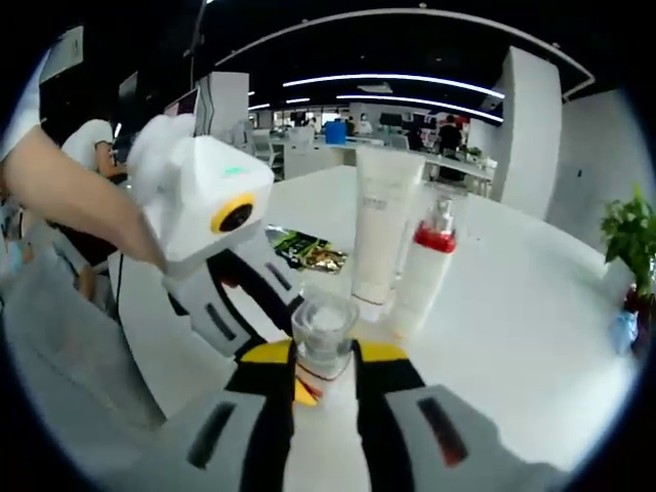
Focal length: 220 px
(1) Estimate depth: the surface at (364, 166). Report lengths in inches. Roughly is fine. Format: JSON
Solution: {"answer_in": 7}
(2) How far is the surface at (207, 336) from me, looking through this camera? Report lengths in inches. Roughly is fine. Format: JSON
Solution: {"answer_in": 4}
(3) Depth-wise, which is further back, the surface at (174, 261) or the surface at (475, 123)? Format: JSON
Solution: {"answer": "surface at (475, 123)"}
